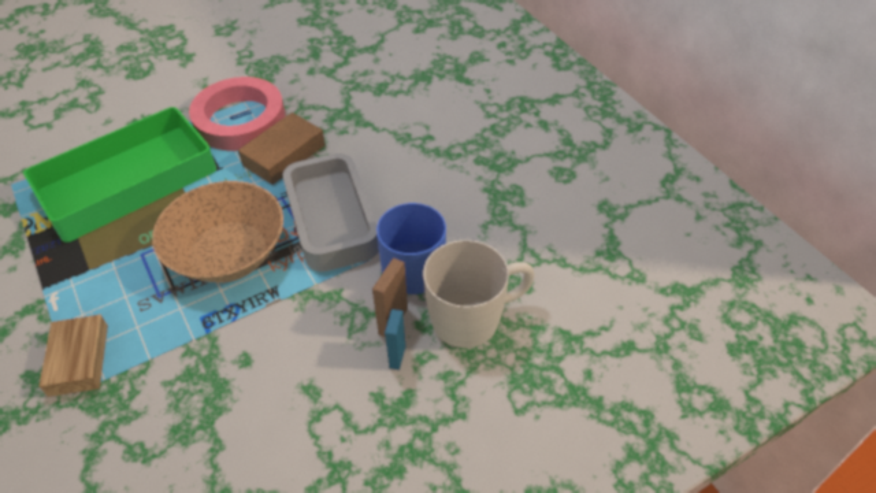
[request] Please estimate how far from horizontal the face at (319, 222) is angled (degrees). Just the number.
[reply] 0
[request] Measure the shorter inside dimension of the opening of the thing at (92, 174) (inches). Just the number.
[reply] 3.7
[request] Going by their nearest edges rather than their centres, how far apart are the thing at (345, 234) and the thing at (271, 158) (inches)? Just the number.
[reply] 0.6
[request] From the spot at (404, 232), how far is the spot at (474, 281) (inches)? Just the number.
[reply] 3.7
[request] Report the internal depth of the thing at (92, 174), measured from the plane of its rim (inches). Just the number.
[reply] 1.2
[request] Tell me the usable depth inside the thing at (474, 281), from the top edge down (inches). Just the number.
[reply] 2.8
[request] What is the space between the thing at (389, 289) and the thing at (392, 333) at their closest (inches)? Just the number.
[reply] 0.4
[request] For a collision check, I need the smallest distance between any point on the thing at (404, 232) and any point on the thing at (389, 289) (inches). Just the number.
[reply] 0.6
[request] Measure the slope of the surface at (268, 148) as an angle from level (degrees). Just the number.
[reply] 0
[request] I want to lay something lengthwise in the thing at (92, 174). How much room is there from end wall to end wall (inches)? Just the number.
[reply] 6.9
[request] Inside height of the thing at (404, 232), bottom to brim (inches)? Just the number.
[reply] 2.3
